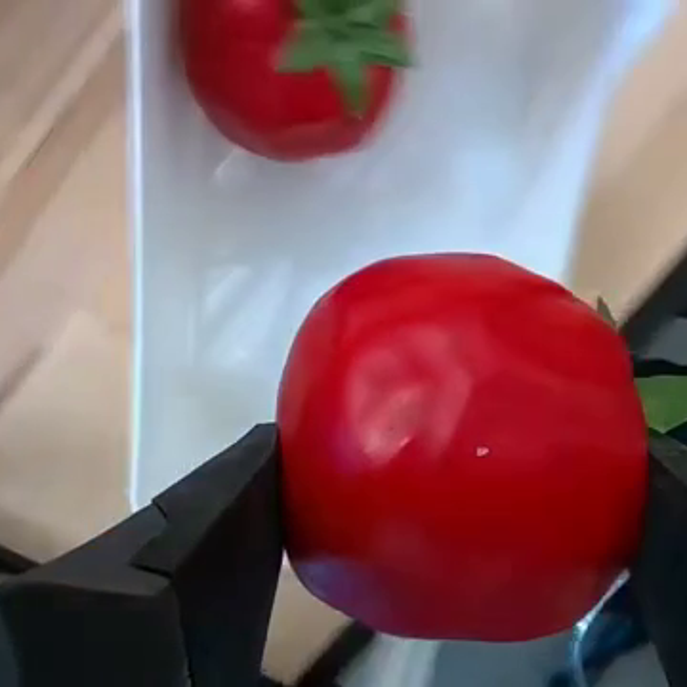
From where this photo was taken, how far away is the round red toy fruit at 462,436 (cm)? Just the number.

8.1

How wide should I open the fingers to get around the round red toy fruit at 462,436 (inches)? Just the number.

2.1

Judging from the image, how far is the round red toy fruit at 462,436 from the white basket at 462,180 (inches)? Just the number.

7.4

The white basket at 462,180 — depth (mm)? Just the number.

250

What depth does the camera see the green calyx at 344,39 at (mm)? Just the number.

166

